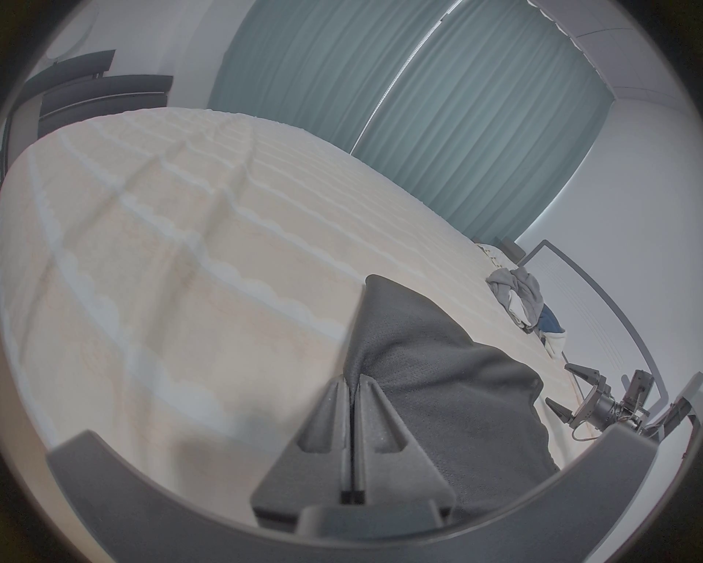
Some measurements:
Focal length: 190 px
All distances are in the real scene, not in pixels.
Tell me the distance between the point at column 415, row 263 and the point at column 467, row 140.
Answer:
about 155.2 cm
Distance of the point at column 478, row 233 from the lens?
Answer:
about 153.9 cm
In terms of distance from the camera, by what margin does the point at column 415, row 263 exceed the point at column 217, row 186?
Answer:
about 13.0 cm
Depth check: is the point at column 196, row 241 in front of the point at column 467, row 140 from the camera's point of view?
Answer:
yes
I want to know how far the point at column 498, row 203 is from the camera.
Answer:
about 132.8 cm
Judge whether the point at column 210, row 168 lies more than 29 cm away from the camera.
Answer:
no
I'd like to know the distance between the point at column 498, row 203 and the point at column 217, row 186.
Answer:
about 193.9 cm
